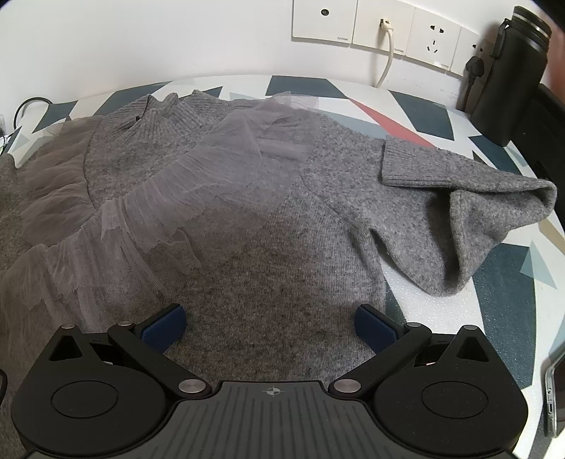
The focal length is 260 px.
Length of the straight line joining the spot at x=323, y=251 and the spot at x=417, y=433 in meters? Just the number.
0.14

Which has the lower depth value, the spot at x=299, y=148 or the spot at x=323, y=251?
spot at x=323, y=251

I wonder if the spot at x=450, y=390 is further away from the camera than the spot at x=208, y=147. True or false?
false

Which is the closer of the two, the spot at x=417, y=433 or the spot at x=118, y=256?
spot at x=417, y=433

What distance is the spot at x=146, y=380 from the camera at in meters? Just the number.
0.05

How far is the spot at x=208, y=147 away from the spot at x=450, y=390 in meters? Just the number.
0.23

